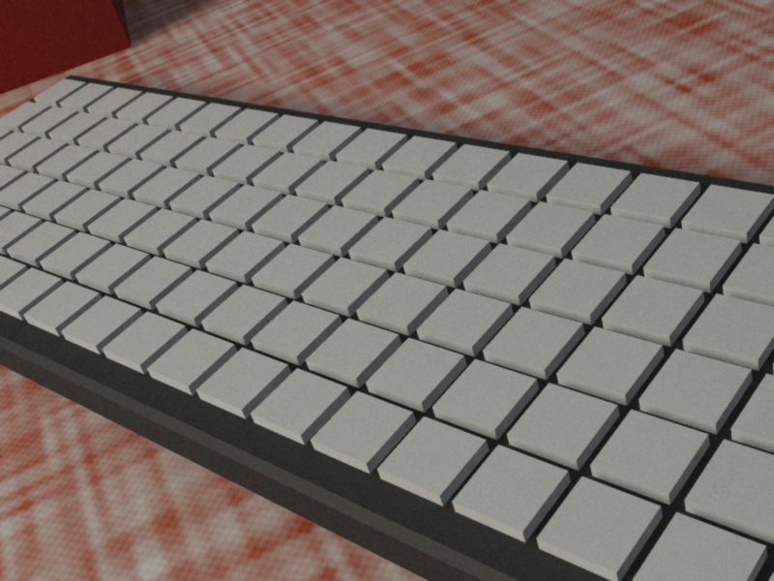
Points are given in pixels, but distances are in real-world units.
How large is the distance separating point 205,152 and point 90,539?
147 millimetres

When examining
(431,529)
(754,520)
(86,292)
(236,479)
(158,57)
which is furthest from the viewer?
(158,57)

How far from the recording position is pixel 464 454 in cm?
20.5

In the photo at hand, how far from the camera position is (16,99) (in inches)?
18.75

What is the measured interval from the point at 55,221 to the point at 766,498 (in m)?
0.243

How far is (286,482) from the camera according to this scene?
0.218 m

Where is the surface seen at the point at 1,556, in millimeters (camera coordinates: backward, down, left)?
(-241, 62, 90)

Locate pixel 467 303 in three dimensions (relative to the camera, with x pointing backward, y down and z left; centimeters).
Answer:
(-24.3, 0.3, -1.9)

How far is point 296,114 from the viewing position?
0.354 meters

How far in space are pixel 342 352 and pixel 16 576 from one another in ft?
0.293

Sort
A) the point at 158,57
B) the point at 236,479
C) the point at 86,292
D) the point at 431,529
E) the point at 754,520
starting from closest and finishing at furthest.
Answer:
the point at 754,520 < the point at 431,529 < the point at 236,479 < the point at 86,292 < the point at 158,57

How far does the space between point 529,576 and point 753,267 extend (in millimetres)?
90

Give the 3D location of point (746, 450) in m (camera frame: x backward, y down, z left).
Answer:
(-0.188, 0.029, -0.065)

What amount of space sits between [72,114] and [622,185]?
0.750 feet

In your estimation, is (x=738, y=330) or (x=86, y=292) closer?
(x=738, y=330)

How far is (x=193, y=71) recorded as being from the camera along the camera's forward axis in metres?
0.447

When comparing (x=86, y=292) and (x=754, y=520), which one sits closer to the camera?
(x=754, y=520)

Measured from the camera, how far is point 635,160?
11.94 inches

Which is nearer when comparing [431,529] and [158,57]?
[431,529]

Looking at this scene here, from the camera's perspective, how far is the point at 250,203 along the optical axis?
30.7 cm

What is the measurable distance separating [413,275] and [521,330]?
0.135ft

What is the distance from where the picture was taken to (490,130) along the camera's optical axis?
0.340m

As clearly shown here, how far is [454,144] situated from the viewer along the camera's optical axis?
0.995 ft
